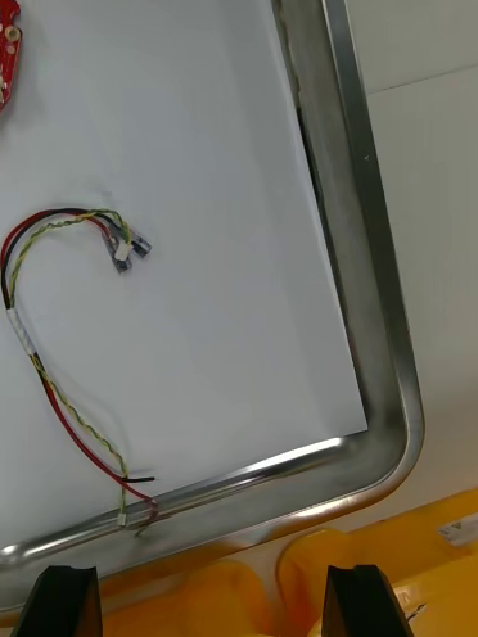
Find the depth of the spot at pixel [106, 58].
about 22.7 centimetres
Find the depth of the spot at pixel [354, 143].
about 22.9 centimetres
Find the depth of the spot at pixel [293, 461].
about 27.9 centimetres
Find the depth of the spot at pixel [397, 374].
about 25.3 centimetres
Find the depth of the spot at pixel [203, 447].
about 27.0 centimetres
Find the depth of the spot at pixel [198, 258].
about 25.2 centimetres
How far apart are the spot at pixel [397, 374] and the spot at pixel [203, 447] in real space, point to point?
about 10.7 centimetres
